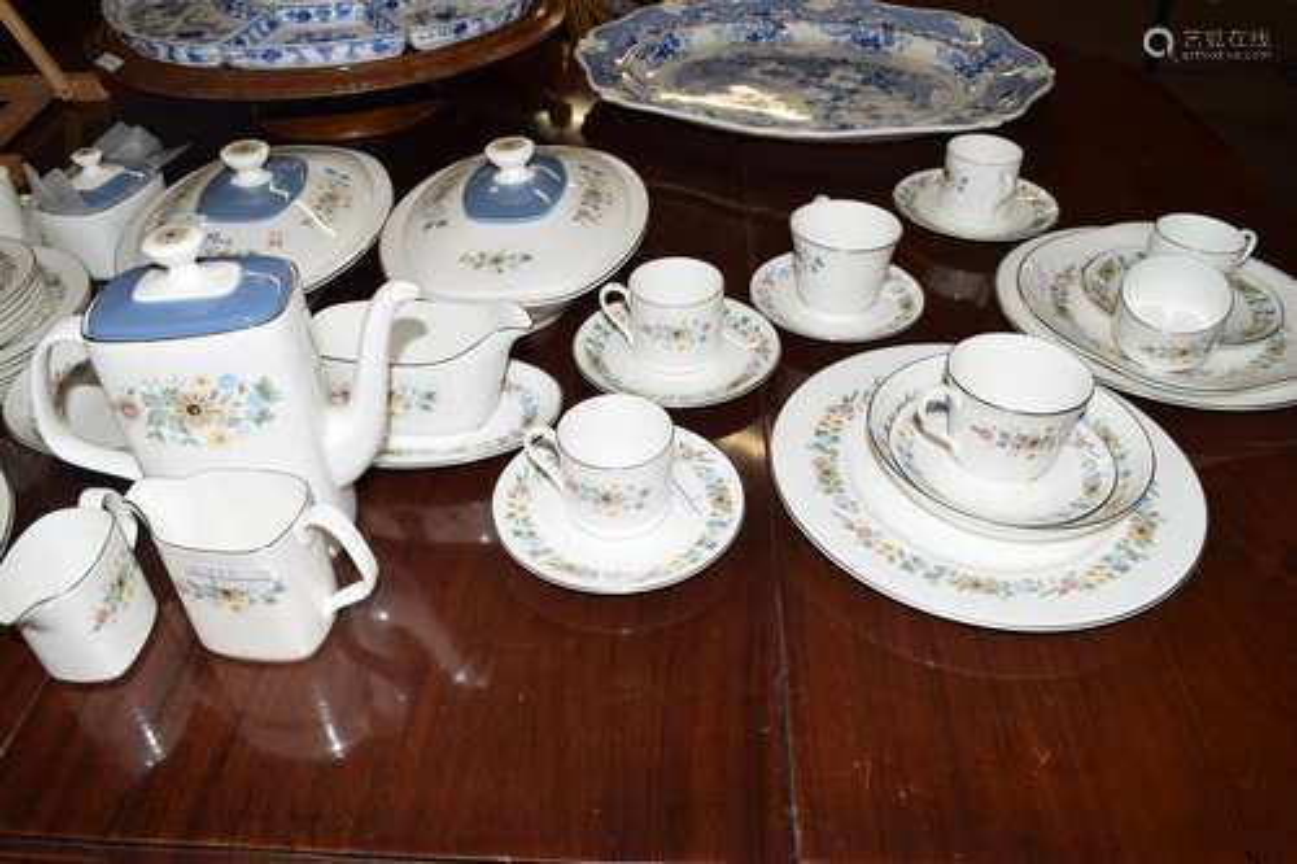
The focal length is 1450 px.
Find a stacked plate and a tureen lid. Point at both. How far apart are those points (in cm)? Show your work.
Stacked plate: at (984, 522), depth ≈ 86.7 cm
Tureen lid: at (276, 206), depth ≈ 105.7 cm
Offset in the image plane ≈ 52.1 cm
Depth offset = 105.7 − 86.7 = 19.0 cm
Straight-line distance = √(offset in the image plane² + depth offset²) = √(52.1² + 19.0²) = 55.5 cm
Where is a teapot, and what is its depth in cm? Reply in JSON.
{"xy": [221, 372], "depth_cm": 80.6}
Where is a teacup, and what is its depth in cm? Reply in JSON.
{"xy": [1007, 406], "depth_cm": 90.7}
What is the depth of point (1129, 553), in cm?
88.2
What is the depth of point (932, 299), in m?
1.139
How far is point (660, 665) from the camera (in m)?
0.847
